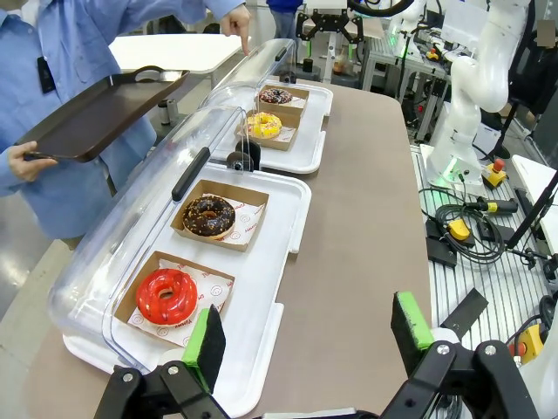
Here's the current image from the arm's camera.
How far away from the viewer does the chocolate donut at pixel (207, 216) sit (centimetres)? Return JSON.
Answer:
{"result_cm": 56.3}
Can you tell if the yellow sprinkled donut at pixel (263, 126) is closer to the camera than the red donut at pixel (166, 294)? Return JSON.
Answer:
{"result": false}
Depth to the surface at (382, 106), please. (Unit: centimetres) Return JSON.
Answer:
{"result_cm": 119.0}
Does the surface at (334, 225) lie beyond 160 centimetres of the camera? Return JSON.
Answer:
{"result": false}
What's the z-distance of the surface at (284, 179) from the camera (centimetres)? Return JSON.
Answer:
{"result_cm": 66.6}
